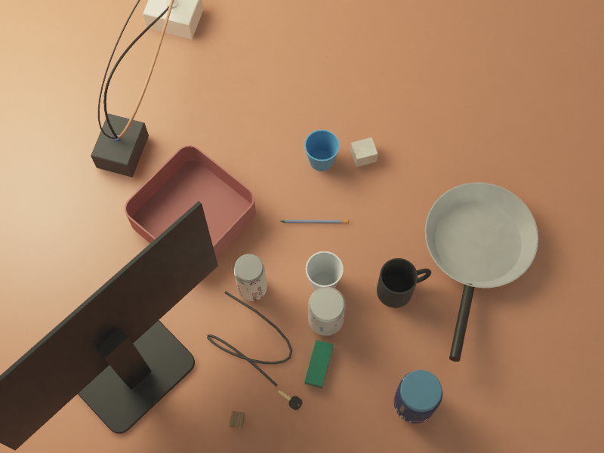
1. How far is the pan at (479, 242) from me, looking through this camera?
2.02 meters
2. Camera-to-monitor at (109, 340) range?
1.66 meters
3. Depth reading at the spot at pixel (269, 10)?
2.24 meters
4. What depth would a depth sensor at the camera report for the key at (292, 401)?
1.90 meters
